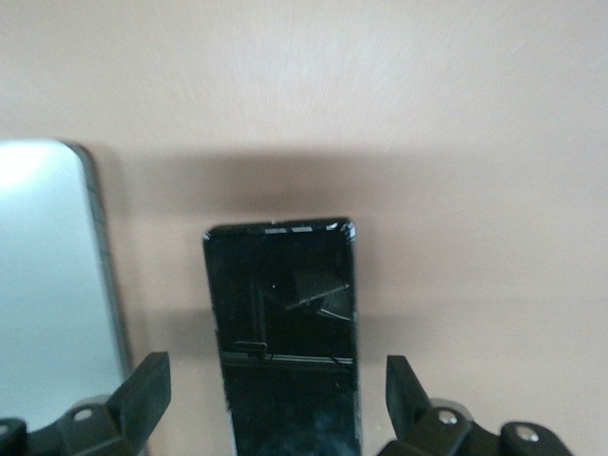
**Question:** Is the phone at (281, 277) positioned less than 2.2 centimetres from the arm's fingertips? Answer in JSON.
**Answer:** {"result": false}

